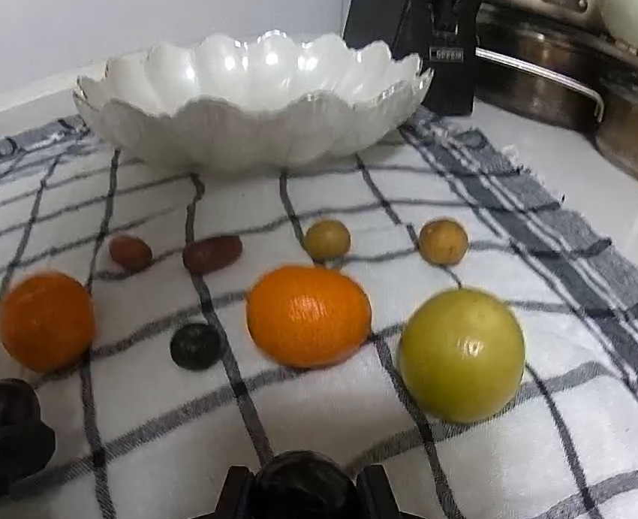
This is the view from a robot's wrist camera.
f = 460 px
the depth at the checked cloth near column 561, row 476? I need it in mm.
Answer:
Roughly 140 mm.
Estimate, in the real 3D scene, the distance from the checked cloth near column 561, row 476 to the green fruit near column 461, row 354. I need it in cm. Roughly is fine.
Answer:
roughly 6 cm
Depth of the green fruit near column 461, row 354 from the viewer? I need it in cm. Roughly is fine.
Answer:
The green fruit near column 461, row 354 sits about 15 cm away.
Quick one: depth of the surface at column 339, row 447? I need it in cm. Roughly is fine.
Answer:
Roughly 15 cm.
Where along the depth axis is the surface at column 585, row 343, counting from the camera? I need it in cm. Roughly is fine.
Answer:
About 20 cm.
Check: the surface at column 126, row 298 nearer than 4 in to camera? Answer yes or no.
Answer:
No
